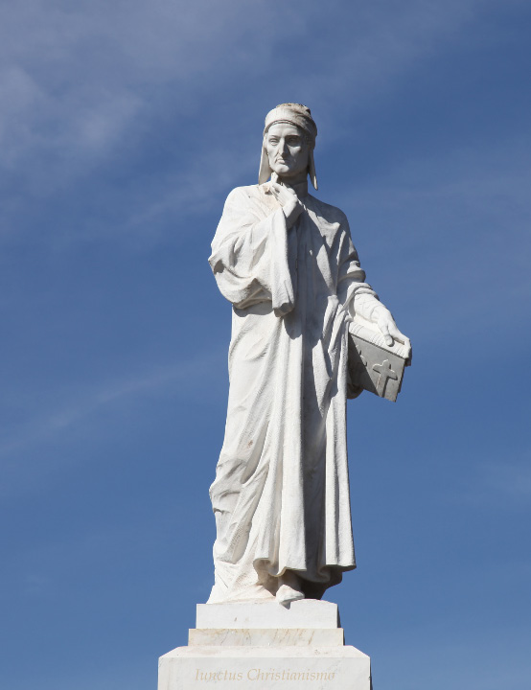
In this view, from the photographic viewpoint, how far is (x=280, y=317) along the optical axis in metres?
14.0

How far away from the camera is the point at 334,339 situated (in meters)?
14.1

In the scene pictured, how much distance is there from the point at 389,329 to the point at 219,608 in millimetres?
3228

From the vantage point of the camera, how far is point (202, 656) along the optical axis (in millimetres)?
12562

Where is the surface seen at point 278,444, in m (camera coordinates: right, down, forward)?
(0.12, 0.94, 13.43)

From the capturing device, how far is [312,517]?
13430mm

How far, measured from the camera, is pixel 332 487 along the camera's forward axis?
13422mm

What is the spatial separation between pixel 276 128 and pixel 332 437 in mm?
3344

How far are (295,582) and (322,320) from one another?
2663 millimetres

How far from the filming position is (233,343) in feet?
46.4

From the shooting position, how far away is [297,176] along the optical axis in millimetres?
14891

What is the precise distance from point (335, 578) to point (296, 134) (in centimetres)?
456

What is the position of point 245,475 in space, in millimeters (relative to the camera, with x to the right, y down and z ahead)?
(-189, 1256, 13594)

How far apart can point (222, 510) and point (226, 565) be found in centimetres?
54

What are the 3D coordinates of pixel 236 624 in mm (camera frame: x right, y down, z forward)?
(-265, 2537, 12859)

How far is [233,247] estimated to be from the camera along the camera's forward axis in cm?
1420

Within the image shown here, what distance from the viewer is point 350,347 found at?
14250 millimetres

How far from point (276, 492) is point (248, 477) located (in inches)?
14.8
